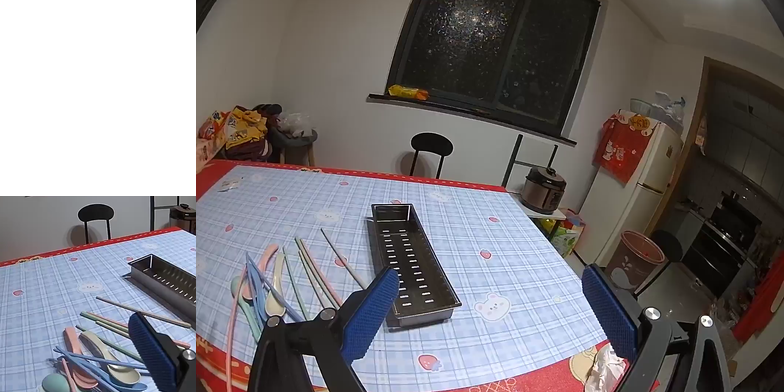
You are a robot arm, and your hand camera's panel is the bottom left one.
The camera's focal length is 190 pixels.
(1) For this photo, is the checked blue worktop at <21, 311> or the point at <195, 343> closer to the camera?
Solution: the point at <195, 343>
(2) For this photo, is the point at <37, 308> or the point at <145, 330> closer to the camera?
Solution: the point at <145, 330>
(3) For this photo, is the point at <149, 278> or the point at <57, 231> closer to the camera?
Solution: the point at <149, 278>
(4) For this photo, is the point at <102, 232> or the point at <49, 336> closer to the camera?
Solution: the point at <49, 336>
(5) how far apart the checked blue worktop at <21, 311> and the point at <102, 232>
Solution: 1177 mm
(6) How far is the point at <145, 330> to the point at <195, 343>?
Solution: 291 mm
